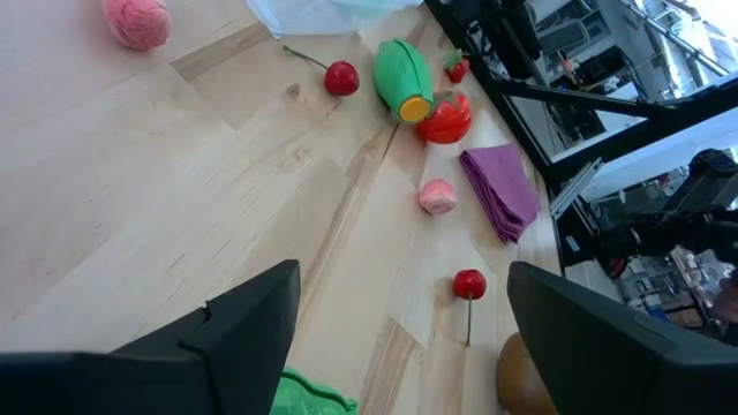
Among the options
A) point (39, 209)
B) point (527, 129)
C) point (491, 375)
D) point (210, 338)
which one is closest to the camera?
point (210, 338)

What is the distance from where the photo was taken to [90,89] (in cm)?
14.8

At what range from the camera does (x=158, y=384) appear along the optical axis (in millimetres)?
47

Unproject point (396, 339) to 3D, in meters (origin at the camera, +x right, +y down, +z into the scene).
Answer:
(0.014, 0.076, 0.226)

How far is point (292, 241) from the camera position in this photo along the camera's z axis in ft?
0.644

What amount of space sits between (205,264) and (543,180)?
0.713 meters

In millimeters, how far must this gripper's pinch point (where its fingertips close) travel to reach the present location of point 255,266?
90

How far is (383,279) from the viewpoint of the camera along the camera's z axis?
241mm

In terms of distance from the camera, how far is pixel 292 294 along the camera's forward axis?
0.098m

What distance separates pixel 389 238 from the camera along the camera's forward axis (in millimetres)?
264

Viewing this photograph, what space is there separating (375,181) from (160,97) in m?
0.152

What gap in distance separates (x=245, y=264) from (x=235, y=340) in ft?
0.351

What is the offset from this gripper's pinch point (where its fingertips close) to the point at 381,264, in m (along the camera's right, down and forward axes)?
(-0.004, 0.014, 0.136)

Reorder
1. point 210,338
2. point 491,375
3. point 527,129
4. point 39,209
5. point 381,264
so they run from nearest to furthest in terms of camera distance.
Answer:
point 210,338, point 39,209, point 381,264, point 491,375, point 527,129

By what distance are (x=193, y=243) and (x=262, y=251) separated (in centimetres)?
3.3

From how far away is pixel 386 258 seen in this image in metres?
0.252

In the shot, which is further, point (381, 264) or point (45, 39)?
point (381, 264)

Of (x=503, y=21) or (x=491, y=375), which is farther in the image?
(x=503, y=21)

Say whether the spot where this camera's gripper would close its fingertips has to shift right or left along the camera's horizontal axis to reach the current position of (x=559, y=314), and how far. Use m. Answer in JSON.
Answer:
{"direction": "right", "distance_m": 0.031}

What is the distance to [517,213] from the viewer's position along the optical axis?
453 mm

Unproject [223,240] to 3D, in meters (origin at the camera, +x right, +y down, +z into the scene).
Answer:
(-0.066, 0.012, 0.166)

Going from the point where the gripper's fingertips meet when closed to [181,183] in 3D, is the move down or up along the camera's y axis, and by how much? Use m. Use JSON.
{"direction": "up", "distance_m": 0.032}

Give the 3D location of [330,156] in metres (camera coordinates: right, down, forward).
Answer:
(-0.028, -0.039, 0.251)

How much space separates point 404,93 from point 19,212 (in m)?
0.261

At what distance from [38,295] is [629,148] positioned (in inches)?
30.20

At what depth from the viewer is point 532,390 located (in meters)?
0.269

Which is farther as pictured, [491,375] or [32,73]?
[491,375]
